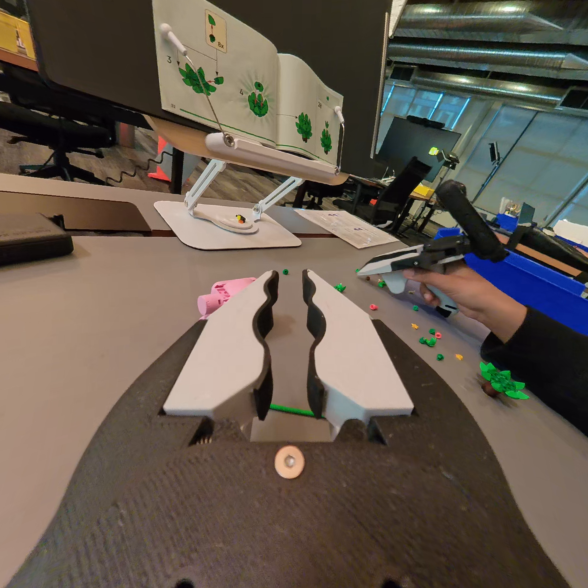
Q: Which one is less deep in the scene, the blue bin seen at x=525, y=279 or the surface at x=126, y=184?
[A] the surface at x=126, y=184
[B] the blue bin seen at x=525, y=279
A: [B]
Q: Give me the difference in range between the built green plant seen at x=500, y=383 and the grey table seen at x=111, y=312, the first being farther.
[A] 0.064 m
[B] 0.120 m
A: [A]
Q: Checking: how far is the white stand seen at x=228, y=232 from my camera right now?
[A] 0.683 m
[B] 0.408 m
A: [B]
